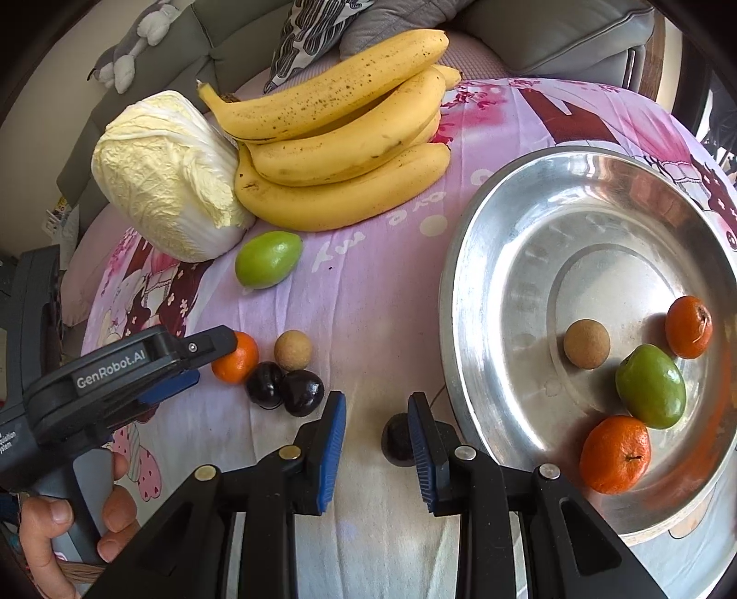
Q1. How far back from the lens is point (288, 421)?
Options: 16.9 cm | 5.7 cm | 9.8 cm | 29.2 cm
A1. 16.9 cm

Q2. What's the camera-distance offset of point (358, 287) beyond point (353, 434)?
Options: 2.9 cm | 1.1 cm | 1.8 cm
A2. 2.9 cm

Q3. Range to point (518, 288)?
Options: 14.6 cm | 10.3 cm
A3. 14.6 cm

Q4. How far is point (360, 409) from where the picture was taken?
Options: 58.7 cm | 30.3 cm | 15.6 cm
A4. 15.6 cm

